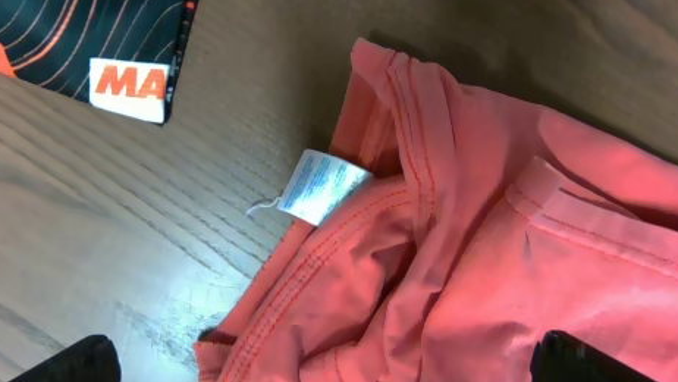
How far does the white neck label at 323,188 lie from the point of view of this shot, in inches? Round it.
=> 8in.
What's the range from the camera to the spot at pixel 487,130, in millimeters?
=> 212mm.
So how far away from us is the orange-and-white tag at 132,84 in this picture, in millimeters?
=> 200mm.
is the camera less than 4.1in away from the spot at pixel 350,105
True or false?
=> False.
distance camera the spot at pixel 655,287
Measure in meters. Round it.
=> 0.21m.
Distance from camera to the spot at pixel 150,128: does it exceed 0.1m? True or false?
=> True.
